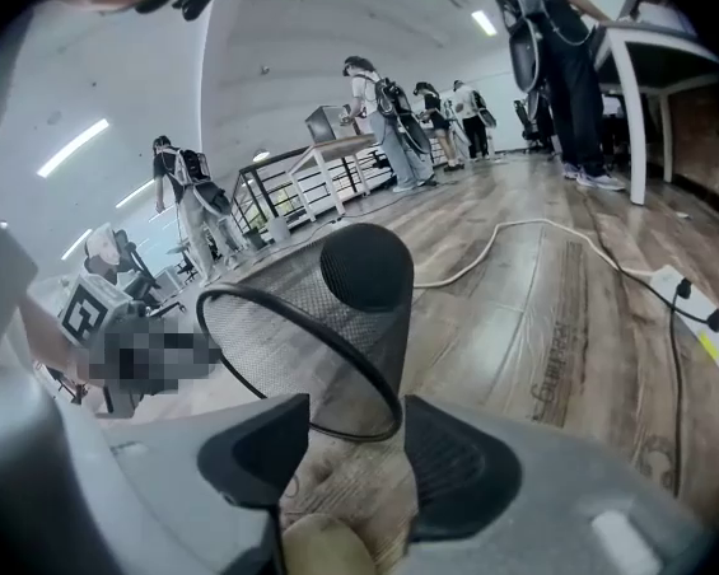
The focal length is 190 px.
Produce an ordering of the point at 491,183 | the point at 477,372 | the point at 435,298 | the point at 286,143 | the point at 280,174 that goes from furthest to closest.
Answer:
the point at 286,143 → the point at 280,174 → the point at 491,183 → the point at 435,298 → the point at 477,372

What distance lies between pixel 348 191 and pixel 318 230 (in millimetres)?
1800

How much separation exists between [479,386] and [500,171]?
2.226 m

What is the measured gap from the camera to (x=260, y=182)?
2144 millimetres

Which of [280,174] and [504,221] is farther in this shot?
[280,174]

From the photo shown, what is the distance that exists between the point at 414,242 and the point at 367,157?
10.773ft

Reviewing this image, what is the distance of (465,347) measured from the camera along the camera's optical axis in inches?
10.37

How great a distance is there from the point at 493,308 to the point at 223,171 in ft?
23.636

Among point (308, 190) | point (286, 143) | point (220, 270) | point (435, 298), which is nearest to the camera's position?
point (435, 298)

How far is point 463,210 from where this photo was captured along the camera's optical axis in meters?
0.800

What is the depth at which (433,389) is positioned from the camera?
0.749ft

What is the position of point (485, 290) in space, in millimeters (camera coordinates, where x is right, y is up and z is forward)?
(252, -4, 346)

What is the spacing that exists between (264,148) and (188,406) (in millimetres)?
7281

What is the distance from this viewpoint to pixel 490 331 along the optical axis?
269 mm

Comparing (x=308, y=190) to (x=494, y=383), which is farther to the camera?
(x=308, y=190)

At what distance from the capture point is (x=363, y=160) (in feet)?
10.228

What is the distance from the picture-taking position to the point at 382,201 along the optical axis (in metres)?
1.811

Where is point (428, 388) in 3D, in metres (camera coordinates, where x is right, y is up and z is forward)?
(0.095, -0.137, 0.233)

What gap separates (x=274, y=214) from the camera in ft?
7.599

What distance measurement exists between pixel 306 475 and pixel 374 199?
2.452m

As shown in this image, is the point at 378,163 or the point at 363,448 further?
the point at 378,163

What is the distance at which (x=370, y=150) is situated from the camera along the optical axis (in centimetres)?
297.1

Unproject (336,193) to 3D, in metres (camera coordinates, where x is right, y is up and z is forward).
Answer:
(-0.235, 0.985, 1.909)
